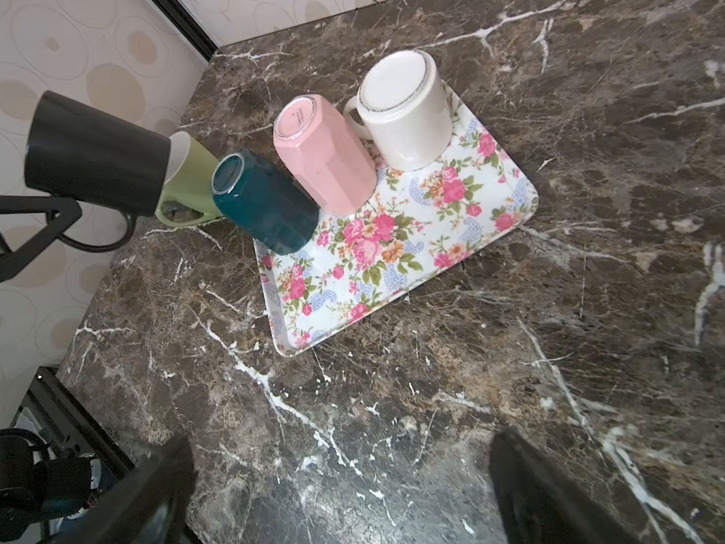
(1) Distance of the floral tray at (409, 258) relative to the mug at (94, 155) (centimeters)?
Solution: 29.9 centimeters.
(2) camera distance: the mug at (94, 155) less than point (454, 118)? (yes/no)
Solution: Yes.
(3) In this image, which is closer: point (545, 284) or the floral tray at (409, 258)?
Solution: Point (545, 284).
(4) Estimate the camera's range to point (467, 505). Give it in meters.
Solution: 0.256 meters.
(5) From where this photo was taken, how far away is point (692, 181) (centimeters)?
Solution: 26.2 centimeters.
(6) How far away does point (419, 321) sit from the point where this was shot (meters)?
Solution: 0.316 meters.
